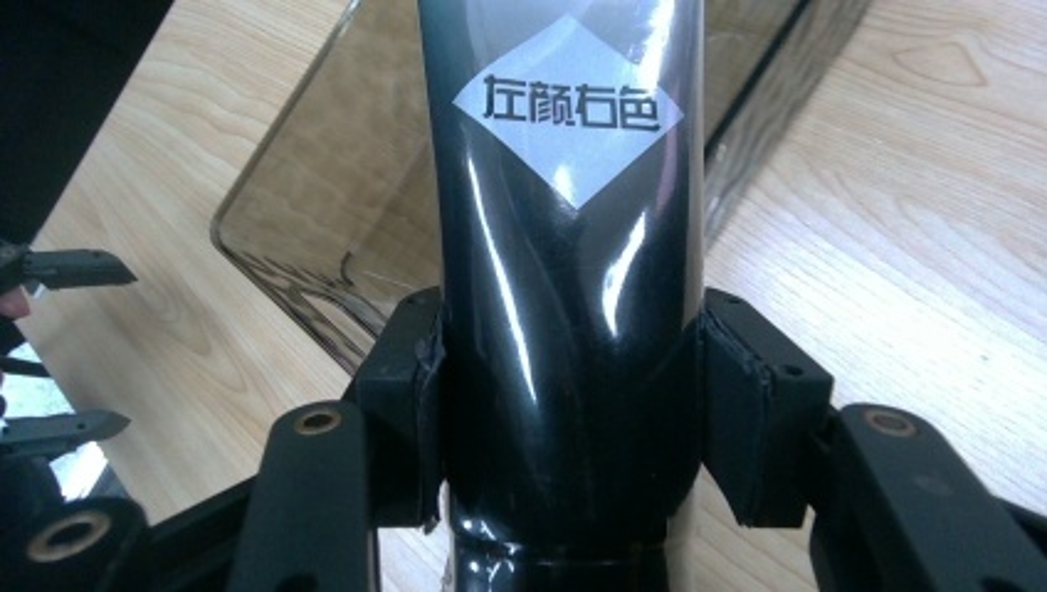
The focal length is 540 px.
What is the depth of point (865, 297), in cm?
19.0
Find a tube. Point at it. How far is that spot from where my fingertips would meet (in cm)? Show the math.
Where the fingertips would meet: pixel (565, 326), depth: about 11.2 cm
Tube: pixel (564, 80), depth: about 7.3 cm
Forward = object depth - fingertip depth = 7.3 - 11.2 = -3.9 cm
Right of the fingertips: about -0.3 cm
Down from the fingertips: about -3.6 cm
Distance = sqrt(forward^2 + right^2 + down^2) = sqrt((-3.9)^2 + (-0.3)^2 + (-3.6)^2) = 5.3 cm
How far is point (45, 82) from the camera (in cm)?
89.2
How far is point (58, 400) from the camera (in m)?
0.368
